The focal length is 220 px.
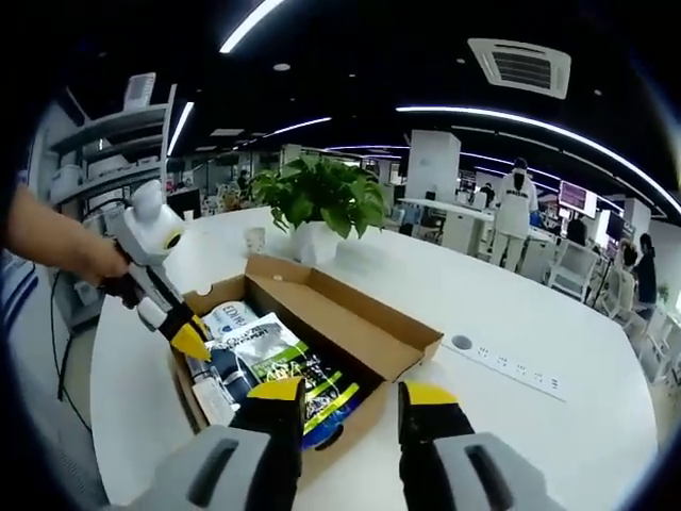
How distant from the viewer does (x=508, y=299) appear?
51.9cm

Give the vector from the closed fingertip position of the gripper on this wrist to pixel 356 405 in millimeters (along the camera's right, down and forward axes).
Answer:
(-5, 68, 61)

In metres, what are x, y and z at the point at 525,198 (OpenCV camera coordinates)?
(1.929, -0.852, 1.813)

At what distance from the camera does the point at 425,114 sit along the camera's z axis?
12.387ft

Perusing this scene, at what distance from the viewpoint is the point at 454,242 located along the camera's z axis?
289.8 cm

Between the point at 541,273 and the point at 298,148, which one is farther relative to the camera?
the point at 298,148

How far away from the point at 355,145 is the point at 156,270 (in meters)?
6.45

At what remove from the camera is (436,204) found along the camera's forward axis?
3.25 metres

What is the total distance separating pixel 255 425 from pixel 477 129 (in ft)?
19.36

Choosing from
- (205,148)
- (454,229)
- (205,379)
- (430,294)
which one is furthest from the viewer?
(205,148)

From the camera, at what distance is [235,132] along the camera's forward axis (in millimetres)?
4577

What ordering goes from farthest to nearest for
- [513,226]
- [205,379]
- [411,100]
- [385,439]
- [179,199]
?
[411,100]
[513,226]
[179,199]
[385,439]
[205,379]

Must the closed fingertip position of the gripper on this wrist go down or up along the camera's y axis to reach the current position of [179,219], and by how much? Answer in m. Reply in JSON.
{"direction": "up", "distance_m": 0.116}

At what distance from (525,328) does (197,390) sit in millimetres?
605

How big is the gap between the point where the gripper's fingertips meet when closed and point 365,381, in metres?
0.09

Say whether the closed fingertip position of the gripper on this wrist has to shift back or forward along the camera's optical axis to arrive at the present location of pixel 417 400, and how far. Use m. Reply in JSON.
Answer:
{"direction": "back", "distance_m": 0.048}

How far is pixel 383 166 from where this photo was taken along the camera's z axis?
18.339 feet

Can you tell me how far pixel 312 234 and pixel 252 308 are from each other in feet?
0.99

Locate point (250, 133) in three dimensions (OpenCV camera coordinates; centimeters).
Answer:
(-279.1, -398.8, 492.1)

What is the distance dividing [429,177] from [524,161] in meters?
3.30

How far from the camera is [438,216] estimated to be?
3981mm

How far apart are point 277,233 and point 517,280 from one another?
3.229 ft

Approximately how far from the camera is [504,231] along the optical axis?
209.7 centimetres

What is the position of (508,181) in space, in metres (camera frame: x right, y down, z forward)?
(1.783, -1.065, 1.911)

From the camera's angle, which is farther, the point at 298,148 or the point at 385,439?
the point at 298,148

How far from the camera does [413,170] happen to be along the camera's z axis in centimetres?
500.4

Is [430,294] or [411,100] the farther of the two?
[411,100]
